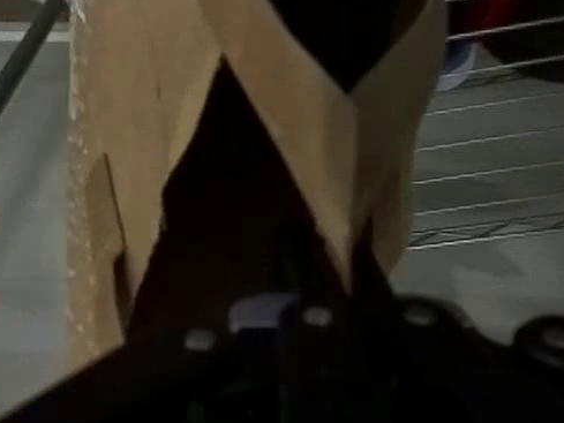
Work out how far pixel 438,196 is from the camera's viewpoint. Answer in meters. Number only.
1.067

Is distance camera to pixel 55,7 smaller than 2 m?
Yes.

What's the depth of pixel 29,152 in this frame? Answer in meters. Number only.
1.176

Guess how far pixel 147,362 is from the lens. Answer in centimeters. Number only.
11.5

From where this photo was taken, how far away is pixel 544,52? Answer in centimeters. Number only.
89.2

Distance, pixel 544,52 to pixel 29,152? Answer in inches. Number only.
27.1

